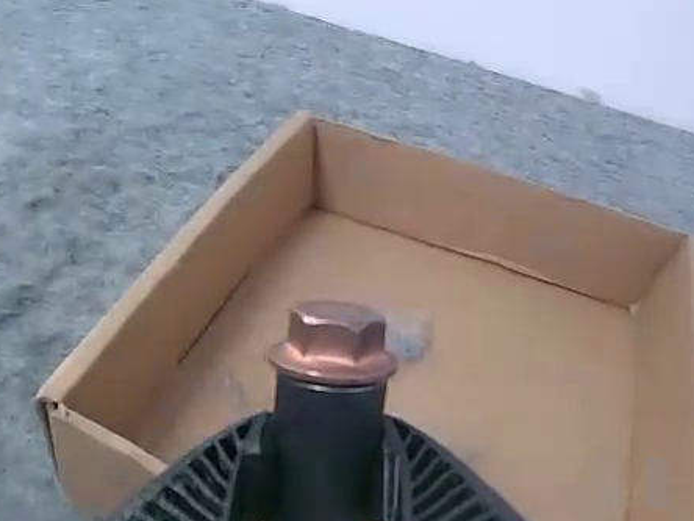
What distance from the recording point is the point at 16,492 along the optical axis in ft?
0.70

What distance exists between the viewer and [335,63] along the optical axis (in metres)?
0.47

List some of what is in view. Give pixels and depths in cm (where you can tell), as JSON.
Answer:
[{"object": "copper bolt", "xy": [333, 341], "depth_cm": 11.1}, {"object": "black sleeve", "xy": [319, 498], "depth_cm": 11.2}, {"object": "cardboard box", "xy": [479, 224]}]

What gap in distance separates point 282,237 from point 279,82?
0.490ft

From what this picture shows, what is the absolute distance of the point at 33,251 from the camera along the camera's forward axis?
30.2 cm

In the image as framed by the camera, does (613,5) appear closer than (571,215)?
No

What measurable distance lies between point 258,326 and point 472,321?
9.6 cm

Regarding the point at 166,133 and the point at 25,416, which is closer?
the point at 25,416

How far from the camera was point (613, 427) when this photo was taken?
28.8cm

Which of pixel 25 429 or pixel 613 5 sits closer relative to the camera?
pixel 25 429

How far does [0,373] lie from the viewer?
9.77 inches

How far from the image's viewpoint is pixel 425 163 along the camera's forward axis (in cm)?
32.0

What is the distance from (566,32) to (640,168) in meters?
0.10

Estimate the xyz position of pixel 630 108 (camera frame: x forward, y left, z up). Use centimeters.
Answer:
(48.3, -19.1, 10.2)

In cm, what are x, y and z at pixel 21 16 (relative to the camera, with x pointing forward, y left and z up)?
(44.4, 20.1, 15.0)

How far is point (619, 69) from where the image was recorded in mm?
468

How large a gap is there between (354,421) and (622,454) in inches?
8.16

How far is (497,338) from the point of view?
1.028 ft
